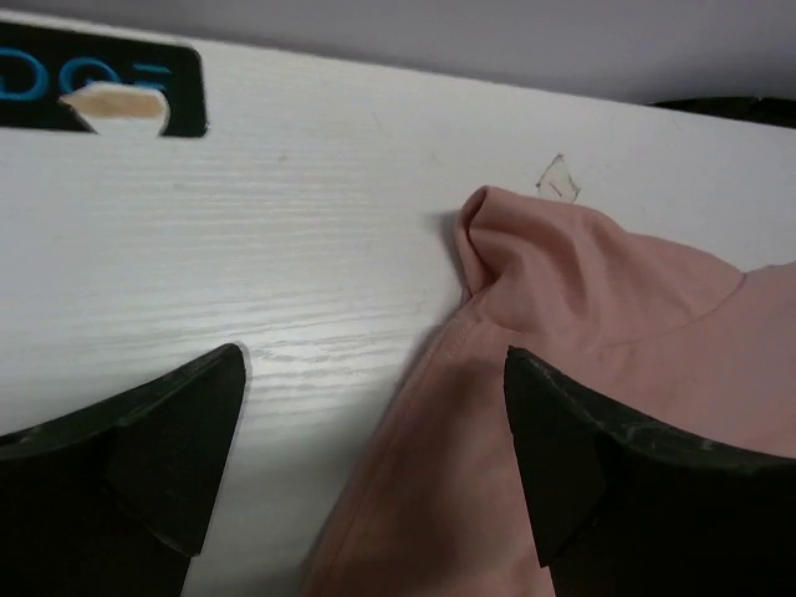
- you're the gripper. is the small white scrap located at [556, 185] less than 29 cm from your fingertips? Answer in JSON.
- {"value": true}
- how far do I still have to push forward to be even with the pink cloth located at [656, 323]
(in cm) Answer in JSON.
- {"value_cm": 6.1}
